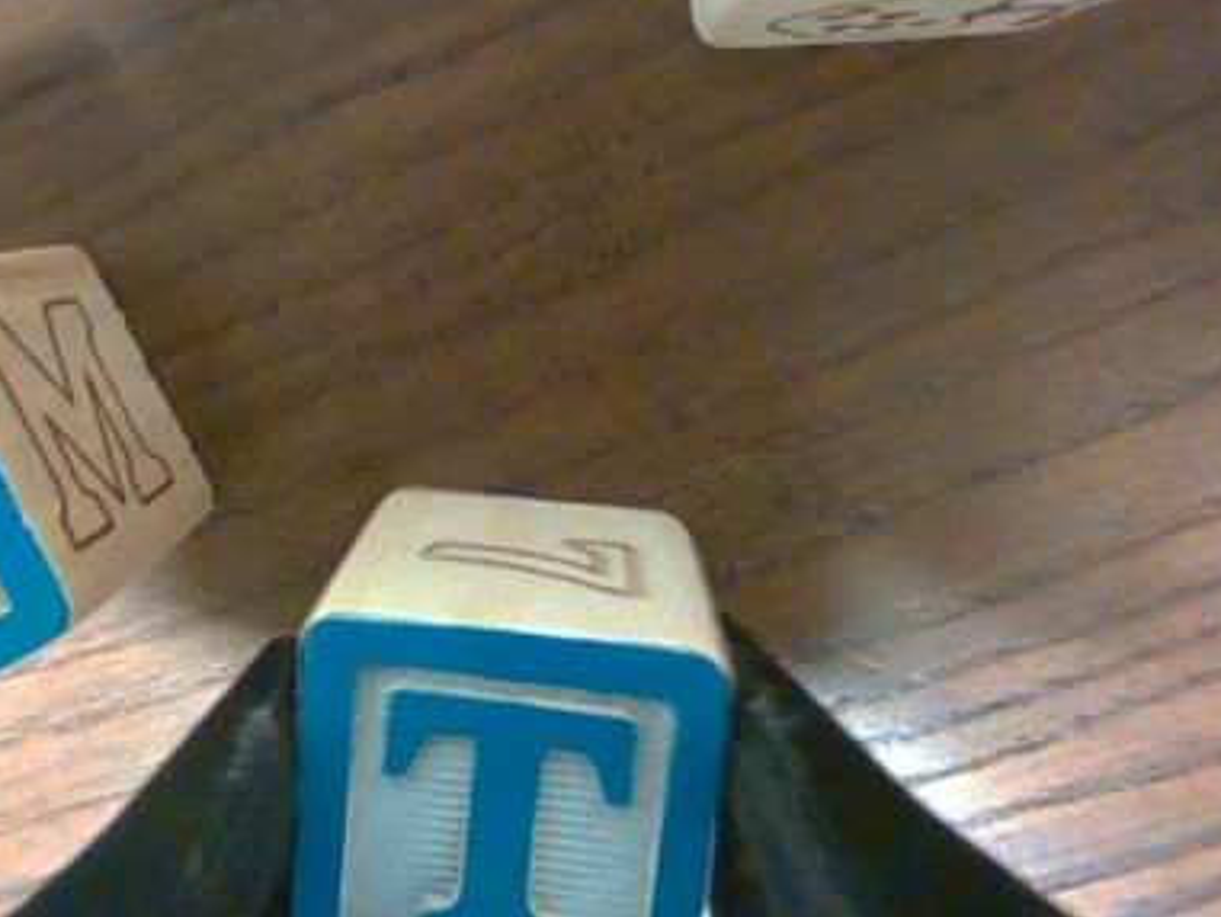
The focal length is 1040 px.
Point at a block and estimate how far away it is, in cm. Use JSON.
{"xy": [517, 674], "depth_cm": 7.3}
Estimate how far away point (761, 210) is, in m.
0.10
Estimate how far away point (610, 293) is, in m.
0.10
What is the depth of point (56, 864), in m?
0.11
